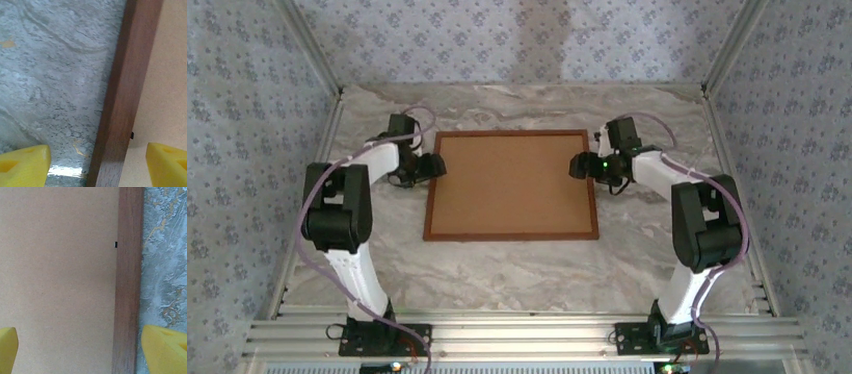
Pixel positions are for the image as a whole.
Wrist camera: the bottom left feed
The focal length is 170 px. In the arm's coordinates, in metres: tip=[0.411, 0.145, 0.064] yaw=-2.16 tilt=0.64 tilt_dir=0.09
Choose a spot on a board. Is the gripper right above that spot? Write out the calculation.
Board: at (25, 253)
Spot straight below the gripper: (101, 318)
Offset right in the picture ≈ -0.070 m
Offset up in the picture ≈ 0.054 m
Picture right, in the arm's axes = (cos(yaw), sin(yaw)) = (cos(-2.16), sin(-2.16)) = (-0.556, -0.831)
Picture up, in the arm's axes = (-sin(yaw), cos(yaw)) = (0.831, -0.556)
Move = offset right × picture right + offset up × picture up = -0.070 × (-0.556, -0.831) + 0.054 × (0.831, -0.556) = (0.084, 0.028) m
Goal = tip + move = (0.411, 0.145) + (0.084, 0.028) = (0.495, 0.173) m
Length of the move = √(0.084² + 0.028²) = 0.089 m
Lined up (within 0.02 m)? 0.089 ≥ 0.02, so no
